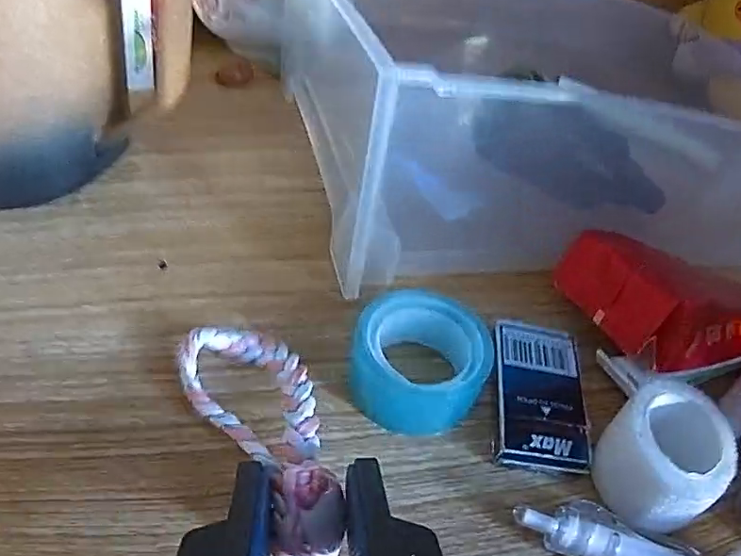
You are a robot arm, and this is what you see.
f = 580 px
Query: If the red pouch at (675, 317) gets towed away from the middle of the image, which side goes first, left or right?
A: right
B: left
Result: A: right
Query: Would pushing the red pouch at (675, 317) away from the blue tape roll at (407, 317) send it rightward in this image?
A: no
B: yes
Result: B: yes
